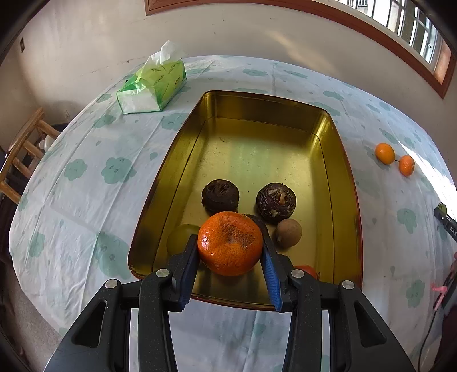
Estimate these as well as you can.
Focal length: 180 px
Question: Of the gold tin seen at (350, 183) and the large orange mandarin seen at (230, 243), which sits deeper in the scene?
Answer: gold tin

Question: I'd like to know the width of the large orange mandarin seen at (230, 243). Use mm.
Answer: 38

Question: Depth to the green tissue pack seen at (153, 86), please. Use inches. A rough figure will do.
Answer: 9

